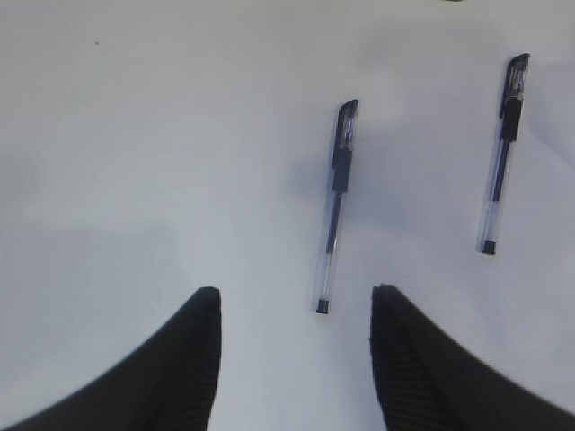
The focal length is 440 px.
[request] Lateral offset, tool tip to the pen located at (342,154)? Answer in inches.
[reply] right by 1.4 inches
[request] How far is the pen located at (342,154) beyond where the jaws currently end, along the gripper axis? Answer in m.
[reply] 0.199 metres
